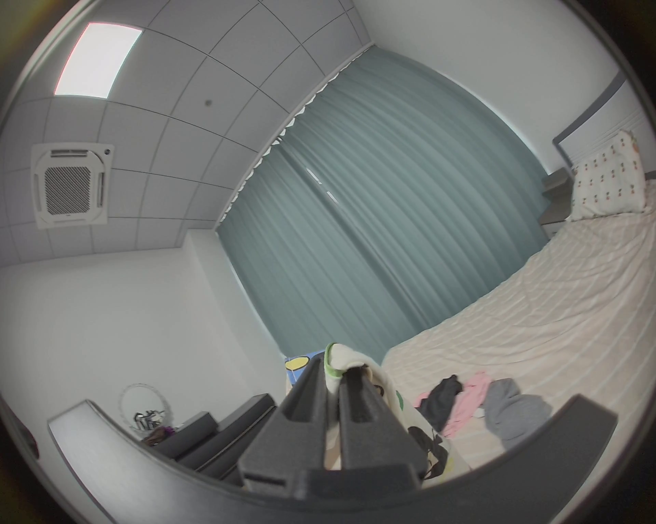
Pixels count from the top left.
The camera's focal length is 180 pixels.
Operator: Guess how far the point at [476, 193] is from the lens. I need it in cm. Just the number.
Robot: 108.2
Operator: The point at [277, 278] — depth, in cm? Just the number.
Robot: 199.3
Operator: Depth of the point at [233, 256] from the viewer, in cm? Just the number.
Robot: 232.4
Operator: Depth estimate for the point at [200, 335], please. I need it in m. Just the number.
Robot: 1.761
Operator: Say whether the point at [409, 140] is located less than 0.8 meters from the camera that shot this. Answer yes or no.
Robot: No.
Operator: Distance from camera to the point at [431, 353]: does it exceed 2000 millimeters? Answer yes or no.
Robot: No.
